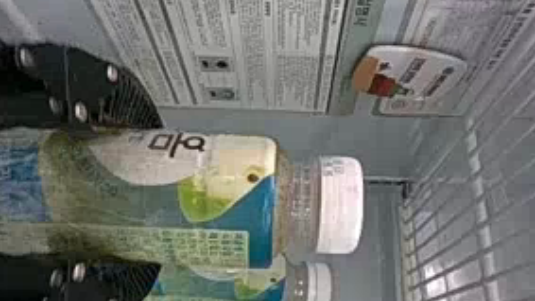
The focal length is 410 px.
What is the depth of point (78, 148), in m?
0.148
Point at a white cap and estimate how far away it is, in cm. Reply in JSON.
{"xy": [341, 203], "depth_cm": 15.0}
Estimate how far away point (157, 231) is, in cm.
14.5
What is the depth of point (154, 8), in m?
0.229
